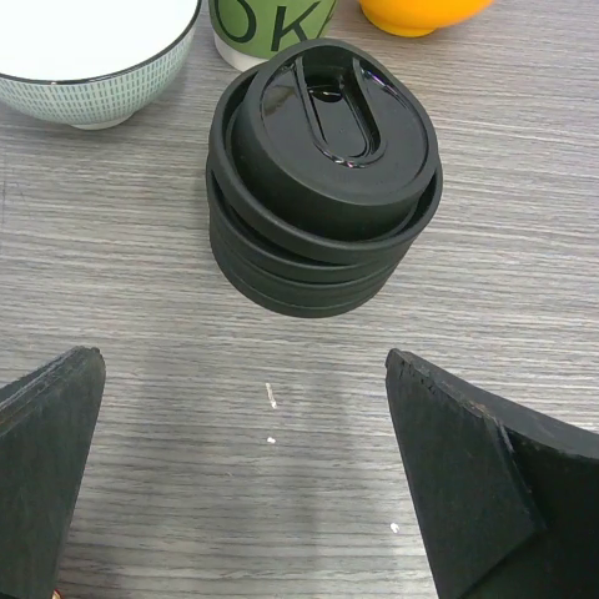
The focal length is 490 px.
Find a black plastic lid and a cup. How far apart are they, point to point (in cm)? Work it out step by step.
Black plastic lid: pixel (333, 142), depth ≈ 16.9 cm
Cup: pixel (252, 30), depth ≈ 24.3 cm
Difference across the image ≈ 8.5 cm
Depth difference = 24.3 − 16.9 = 7.4 cm
Total distance = √(difference across the image² + depth difference²) = √(8.5² + 7.4²) = 11.3 cm
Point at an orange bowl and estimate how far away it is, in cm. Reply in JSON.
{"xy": [399, 18], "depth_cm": 26.7}
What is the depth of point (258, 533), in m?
0.176
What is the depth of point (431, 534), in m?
0.117
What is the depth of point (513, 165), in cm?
26.1
